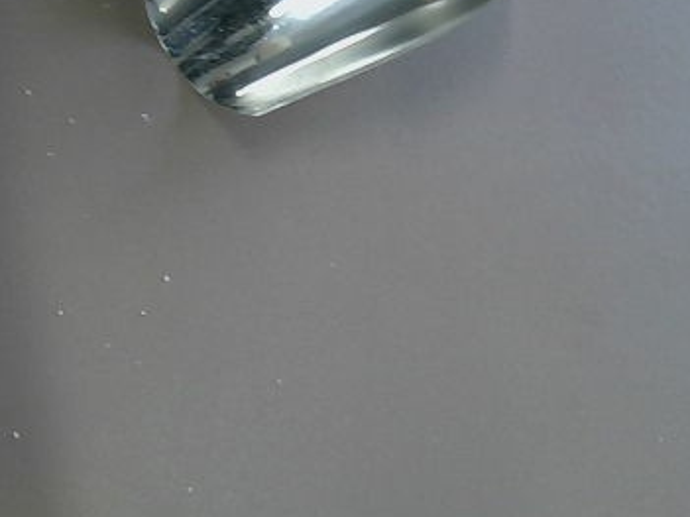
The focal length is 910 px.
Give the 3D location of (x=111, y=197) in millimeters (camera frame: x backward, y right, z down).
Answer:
(-344, -89, -23)

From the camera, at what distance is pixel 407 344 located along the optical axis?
0.37 meters

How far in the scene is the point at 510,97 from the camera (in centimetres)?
36.1

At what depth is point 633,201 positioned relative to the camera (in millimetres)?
375

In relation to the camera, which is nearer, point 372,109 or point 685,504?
point 372,109

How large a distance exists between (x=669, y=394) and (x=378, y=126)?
0.549 ft

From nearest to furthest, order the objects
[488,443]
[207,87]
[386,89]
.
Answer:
[207,87] → [386,89] → [488,443]

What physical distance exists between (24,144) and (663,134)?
9.89 inches

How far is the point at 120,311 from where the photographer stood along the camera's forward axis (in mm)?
350

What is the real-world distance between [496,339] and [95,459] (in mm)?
168

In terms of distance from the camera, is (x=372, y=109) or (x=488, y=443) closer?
(x=372, y=109)

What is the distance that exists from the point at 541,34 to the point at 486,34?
0.02m

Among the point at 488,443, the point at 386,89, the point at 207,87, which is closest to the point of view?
the point at 207,87

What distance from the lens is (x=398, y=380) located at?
1.216 feet

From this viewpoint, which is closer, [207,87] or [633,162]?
[207,87]

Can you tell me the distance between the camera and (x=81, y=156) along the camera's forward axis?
34.0cm

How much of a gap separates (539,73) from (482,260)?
7.7 cm

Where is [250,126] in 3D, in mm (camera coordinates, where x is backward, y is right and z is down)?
(-348, -36, -51)

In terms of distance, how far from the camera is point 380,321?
36.6cm

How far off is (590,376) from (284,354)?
128 mm

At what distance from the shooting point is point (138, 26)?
0.34 meters

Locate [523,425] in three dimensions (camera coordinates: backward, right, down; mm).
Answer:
(-381, 74, 69)

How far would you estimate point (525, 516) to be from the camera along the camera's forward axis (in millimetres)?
387
